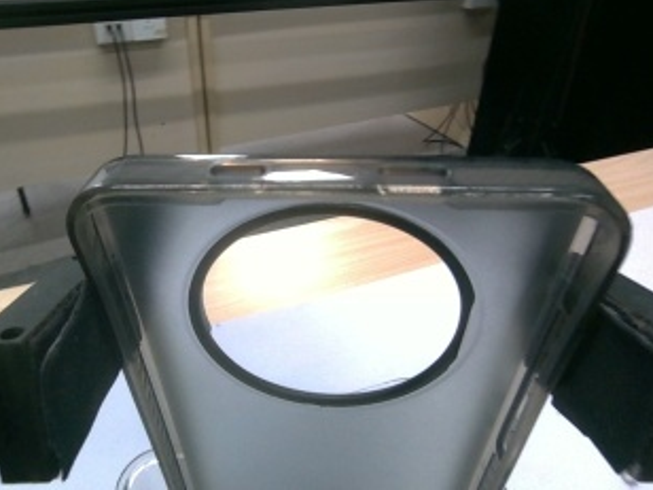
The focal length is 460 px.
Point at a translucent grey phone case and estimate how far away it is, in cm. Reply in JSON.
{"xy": [520, 219], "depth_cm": 6.3}
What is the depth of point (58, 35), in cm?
108.8
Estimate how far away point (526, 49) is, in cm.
120.6
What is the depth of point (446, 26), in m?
1.564
